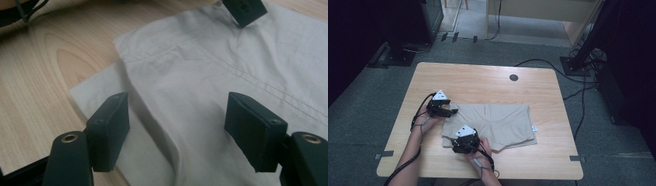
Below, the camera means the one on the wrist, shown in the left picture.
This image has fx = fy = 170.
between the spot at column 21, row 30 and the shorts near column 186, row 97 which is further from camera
the spot at column 21, row 30
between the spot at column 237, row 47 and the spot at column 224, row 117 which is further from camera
the spot at column 237, row 47
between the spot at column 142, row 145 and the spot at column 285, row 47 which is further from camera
the spot at column 285, row 47
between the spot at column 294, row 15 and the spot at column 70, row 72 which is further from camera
the spot at column 294, row 15
